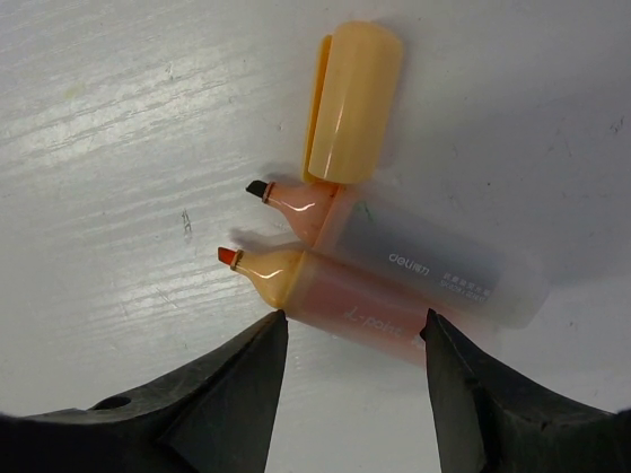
(1) Is the peach pen at column 347, row 225 inside 7.1 cm of the manipulator's finger tips? Write 1 for yes and 0 for no.
Solution: 1
(2) Robot, how far forward along the gripper's axis is the yellow cap at column 359, row 59 from your fingertips?
Solution: around 3 cm
(3) Would the tool's pointing direction hit within 3 cm of the yellow cap at column 359, row 59? Write 1 for yes and 0 for no.
Solution: 0
